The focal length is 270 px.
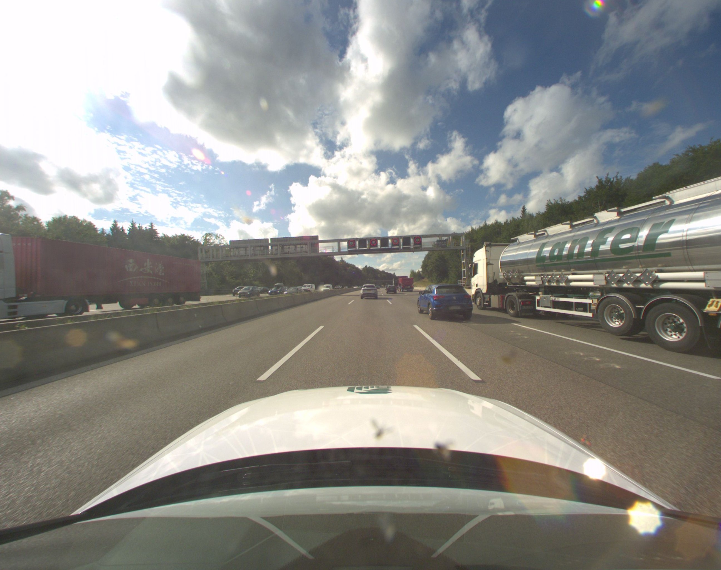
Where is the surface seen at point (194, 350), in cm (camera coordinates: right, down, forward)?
(-412, 160, 649)

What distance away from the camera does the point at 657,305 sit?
6131 millimetres

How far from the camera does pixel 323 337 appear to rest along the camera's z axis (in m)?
7.88

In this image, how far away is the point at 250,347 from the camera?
22.2ft

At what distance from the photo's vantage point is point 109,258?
54.5ft

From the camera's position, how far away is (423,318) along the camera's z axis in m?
12.0

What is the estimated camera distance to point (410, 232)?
46.5 metres

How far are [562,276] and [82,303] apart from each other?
929 inches

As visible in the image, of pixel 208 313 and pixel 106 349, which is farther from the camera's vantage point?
pixel 208 313

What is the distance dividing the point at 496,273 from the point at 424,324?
612cm

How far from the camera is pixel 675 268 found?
608 cm

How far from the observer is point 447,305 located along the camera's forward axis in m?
10.0

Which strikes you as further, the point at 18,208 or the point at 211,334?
the point at 18,208

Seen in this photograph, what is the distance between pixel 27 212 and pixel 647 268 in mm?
61856

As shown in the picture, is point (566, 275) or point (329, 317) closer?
point (566, 275)

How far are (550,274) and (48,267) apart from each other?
23.6 meters

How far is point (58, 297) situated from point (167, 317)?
12.4m

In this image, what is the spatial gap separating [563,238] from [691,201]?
141 inches

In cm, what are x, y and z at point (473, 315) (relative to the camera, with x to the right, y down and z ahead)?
(407, 118, 1018)

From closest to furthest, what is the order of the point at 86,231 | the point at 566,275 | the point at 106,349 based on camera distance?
the point at 106,349 < the point at 566,275 < the point at 86,231

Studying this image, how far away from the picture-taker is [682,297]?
20.0 ft

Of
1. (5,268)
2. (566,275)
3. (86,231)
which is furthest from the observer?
(86,231)

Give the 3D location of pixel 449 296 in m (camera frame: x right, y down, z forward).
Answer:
(3.13, 0.50, 10.10)
